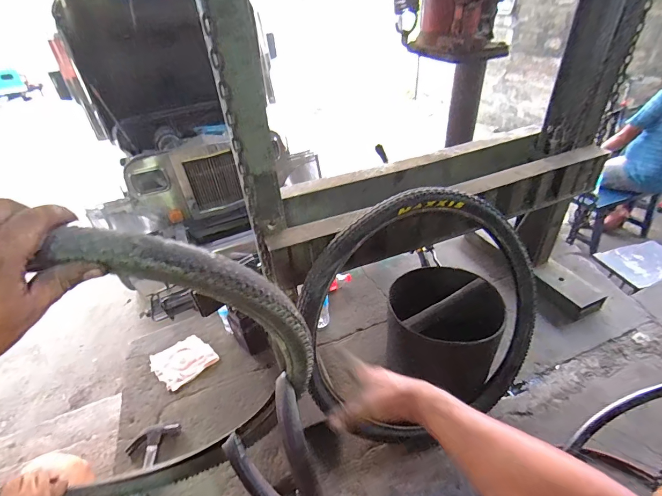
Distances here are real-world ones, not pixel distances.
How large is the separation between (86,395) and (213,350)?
141.6cm

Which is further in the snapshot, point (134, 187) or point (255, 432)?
point (134, 187)

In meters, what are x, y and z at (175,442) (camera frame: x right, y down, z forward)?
(-0.427, 0.534, 0.981)

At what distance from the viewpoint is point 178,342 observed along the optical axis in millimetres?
1249

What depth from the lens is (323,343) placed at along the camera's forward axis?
1225 mm

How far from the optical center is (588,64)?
3.302 ft

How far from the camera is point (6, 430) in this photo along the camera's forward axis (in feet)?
6.66

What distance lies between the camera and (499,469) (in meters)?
0.38

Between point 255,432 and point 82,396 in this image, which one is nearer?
point 255,432

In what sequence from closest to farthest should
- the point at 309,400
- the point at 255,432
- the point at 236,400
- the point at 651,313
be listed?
the point at 255,432 → the point at 309,400 → the point at 236,400 → the point at 651,313

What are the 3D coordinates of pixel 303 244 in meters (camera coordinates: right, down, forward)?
(-0.064, -0.008, 0.826)

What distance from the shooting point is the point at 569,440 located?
879 mm

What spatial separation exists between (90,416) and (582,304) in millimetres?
2247

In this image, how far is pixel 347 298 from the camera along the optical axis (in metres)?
1.40

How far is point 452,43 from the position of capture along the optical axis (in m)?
0.72

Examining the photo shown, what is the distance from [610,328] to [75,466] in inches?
61.48

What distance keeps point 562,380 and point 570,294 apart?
0.34 m

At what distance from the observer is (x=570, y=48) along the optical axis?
1.04 m

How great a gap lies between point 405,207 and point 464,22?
379mm

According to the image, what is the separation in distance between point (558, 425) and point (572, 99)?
926 millimetres

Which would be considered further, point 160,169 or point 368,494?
point 160,169

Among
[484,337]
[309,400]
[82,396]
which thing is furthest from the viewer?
[82,396]

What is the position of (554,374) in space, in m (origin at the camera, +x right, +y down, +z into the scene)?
(0.678, 0.385, 1.088)
